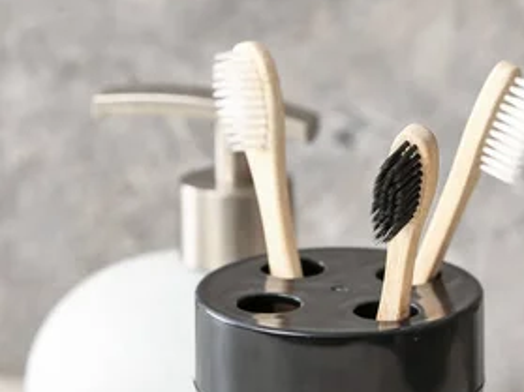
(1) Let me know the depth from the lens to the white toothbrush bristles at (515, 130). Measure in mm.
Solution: The white toothbrush bristles at (515, 130) sits about 718 mm away.
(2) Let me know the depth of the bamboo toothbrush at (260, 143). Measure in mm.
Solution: The bamboo toothbrush at (260, 143) sits about 731 mm away.
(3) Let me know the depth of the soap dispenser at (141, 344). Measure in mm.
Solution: The soap dispenser at (141, 344) sits about 829 mm away.
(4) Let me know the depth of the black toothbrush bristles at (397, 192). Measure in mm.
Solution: The black toothbrush bristles at (397, 192) sits about 689 mm away.
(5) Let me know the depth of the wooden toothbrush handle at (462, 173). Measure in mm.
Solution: The wooden toothbrush handle at (462, 173) sits about 717 mm away.
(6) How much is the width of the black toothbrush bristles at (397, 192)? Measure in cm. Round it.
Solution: I'd put it at 1 cm.
